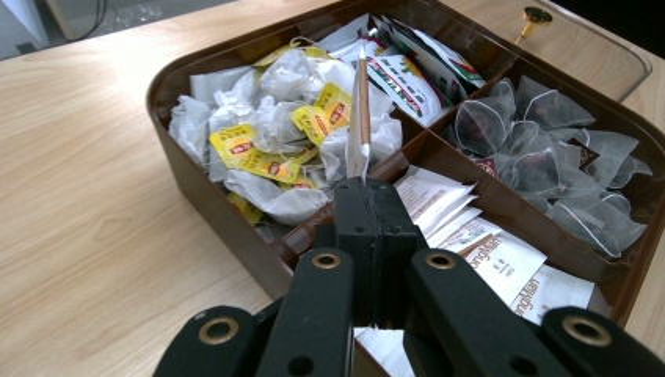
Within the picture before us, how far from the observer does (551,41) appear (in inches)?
15.95

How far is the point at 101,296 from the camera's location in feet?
0.579

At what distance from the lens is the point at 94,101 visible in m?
0.252

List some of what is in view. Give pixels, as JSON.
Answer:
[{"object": "sachet", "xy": [361, 118]}]

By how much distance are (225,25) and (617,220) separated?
34.7 centimetres

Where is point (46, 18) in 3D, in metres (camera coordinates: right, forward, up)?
(-0.997, 1.182, 0.594)

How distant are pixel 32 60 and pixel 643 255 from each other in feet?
1.396

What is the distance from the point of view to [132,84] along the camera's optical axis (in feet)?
0.881

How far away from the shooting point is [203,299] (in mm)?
183

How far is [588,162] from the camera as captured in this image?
212 mm

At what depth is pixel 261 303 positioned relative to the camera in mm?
186

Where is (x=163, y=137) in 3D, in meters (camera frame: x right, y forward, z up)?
(-0.083, 0.169, 0.025)

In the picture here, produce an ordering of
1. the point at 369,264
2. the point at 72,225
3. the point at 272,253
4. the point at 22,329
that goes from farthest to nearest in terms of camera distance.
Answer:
the point at 72,225 → the point at 22,329 → the point at 272,253 → the point at 369,264

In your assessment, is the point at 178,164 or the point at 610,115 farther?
the point at 610,115

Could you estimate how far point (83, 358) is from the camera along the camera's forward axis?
16.0 cm

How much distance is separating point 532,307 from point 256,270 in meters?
0.143

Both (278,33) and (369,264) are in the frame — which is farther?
(278,33)

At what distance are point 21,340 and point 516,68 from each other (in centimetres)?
35.1
